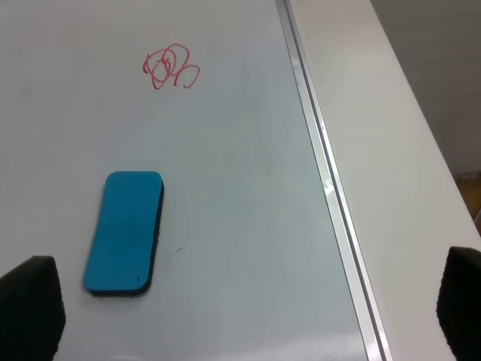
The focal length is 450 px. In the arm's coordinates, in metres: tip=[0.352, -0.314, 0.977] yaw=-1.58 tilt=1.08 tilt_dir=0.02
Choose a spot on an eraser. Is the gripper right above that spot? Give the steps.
Eraser: pixel (125, 232)
Spot straight below the gripper: below the picture
Offset right in the picture ≈ -0.120 m
Offset up in the picture ≈ 0.173 m
Picture right, in the arm's axes = (cos(yaw), sin(yaw)) = (cos(-1.58), sin(-1.58)) = (-0.009, -1.000)
Picture up, in the arm's axes = (-sin(yaw), cos(yaw)) = (1.000, -0.009)
Move = offset right × picture right + offset up × picture up = -0.120 × (-0.009, -1.000) + 0.173 × (1.000, -0.009) = (0.174, 0.118) m
Goal = tip + move = (0.352, -0.314) + (0.174, 0.118) = (0.526, -0.196) m
Distance to move = √(0.174² + 0.118²) = 0.210 m
Lined up (within 0.02 m)? 0.210 ≥ 0.02, so no
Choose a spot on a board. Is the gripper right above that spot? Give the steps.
Board: pixel (249, 188)
Spot straight below the gripper: below the picture
Offset right in the picture ≈ -0.008 m
Offset up in the picture ≈ 0.231 m
Picture right, in the arm's axes = (cos(yaw), sin(yaw)) = (cos(-1.58), sin(-1.58)) = (-0.009, -1.000)
Picture up, in the arm's axes = (-sin(yaw), cos(yaw)) = (1.000, -0.009)
Move = offset right × picture right + offset up × picture up = -0.008 × (-0.009, -1.000) + 0.231 × (1.000, -0.009) = (0.231, 0.006) m
Goal = tip + move = (0.352, -0.314) + (0.231, 0.006) = (0.583, -0.308) m
Distance to move = √(0.231² + 0.006²) = 0.231 m
Lined up (within 0.02 m)? 0.231 ≥ 0.02, so no
